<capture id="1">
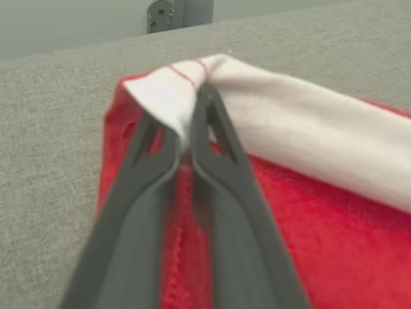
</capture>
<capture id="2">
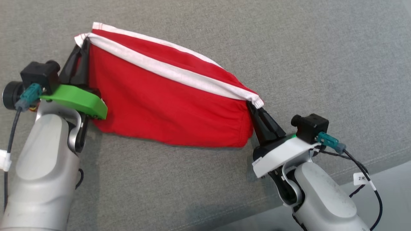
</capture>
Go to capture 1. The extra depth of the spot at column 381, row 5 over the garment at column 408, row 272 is 16.3 cm.
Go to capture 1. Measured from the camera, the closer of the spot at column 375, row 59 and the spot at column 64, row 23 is the spot at column 375, row 59.
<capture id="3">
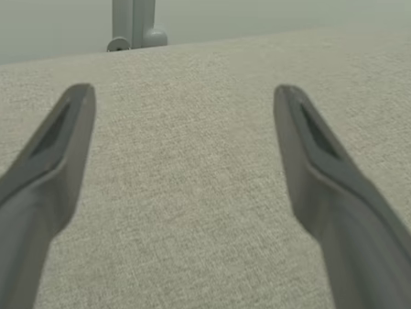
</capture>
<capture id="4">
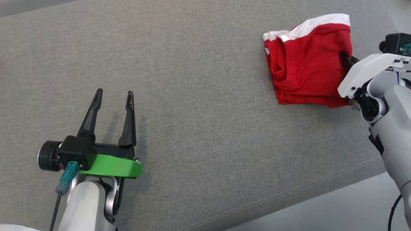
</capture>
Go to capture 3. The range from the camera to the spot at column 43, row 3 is 53.5 cm.
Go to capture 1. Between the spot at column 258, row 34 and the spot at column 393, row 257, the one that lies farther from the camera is the spot at column 258, row 34.
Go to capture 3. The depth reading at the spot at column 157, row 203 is 23.3 cm.
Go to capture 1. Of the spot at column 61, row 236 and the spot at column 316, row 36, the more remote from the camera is the spot at column 316, row 36.
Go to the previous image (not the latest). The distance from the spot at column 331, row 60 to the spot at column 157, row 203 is 21.2 cm.
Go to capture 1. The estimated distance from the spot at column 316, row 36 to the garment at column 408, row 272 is 16.8 cm.
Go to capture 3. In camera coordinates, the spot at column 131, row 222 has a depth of 22.3 cm.
